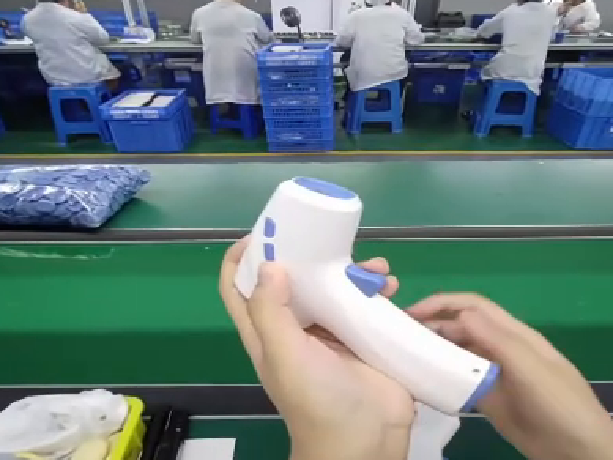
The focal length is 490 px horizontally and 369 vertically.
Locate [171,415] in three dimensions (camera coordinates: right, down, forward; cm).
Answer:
(-11.3, 21.0, 41.8)

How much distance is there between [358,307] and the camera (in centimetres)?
21.9

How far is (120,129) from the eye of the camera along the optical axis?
3.567 meters

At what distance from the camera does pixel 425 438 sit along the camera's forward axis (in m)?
0.370

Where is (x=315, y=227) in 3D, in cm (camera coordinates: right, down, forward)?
(0.4, -0.2, 21.4)

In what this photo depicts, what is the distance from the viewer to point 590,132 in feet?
11.342

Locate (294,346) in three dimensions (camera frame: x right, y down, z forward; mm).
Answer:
(-5, 64, 202)

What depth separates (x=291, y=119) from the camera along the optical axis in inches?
125.47

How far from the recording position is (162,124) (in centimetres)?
333.6

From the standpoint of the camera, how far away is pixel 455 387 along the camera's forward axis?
0.207 meters

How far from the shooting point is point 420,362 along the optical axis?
8.25 inches

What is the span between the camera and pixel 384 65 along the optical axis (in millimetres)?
3166
